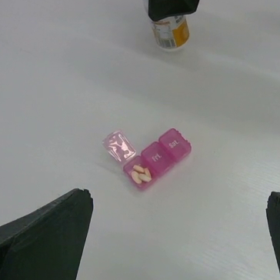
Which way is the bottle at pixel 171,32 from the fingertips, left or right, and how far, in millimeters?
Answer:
13 mm to the left
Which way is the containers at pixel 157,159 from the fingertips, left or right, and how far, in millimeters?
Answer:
29 mm to the left
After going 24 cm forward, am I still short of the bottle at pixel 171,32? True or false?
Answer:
True
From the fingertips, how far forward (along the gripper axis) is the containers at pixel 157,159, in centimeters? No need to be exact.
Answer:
16 cm
